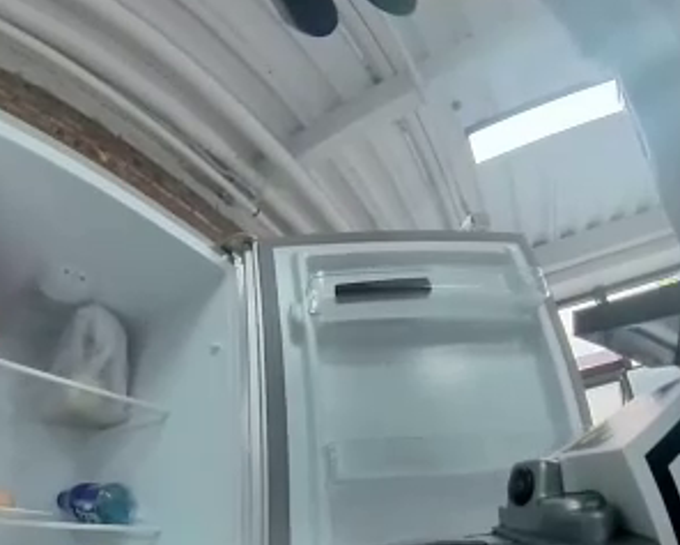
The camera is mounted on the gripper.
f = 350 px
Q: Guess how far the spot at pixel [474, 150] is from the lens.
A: It's roughly 1.865 metres from the lens.
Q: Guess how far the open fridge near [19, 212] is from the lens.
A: It's roughly 0.363 metres from the lens.
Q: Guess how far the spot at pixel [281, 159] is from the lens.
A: It's roughly 1.695 metres from the lens.
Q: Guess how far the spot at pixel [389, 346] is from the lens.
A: It's roughly 0.493 metres from the lens.
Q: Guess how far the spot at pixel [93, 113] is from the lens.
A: It's roughly 1.256 metres from the lens.
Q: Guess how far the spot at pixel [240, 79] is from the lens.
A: It's roughly 1.730 metres from the lens.
